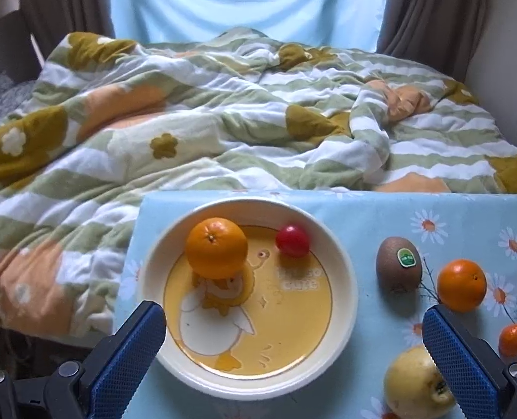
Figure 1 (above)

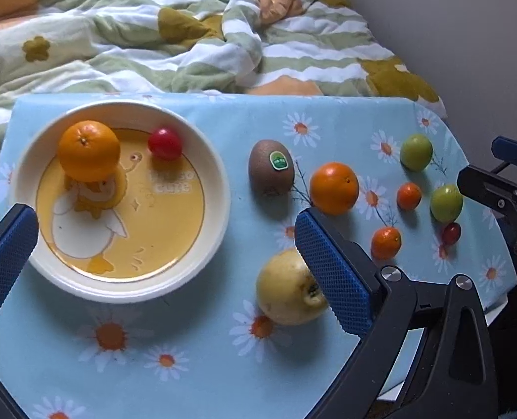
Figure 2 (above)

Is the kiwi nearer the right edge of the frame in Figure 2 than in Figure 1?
No

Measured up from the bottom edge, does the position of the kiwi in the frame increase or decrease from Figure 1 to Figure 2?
Increase

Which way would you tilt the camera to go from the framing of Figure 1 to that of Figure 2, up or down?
Down

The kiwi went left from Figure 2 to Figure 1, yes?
No

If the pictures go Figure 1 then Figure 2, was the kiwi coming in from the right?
Yes

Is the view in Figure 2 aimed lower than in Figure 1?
Yes

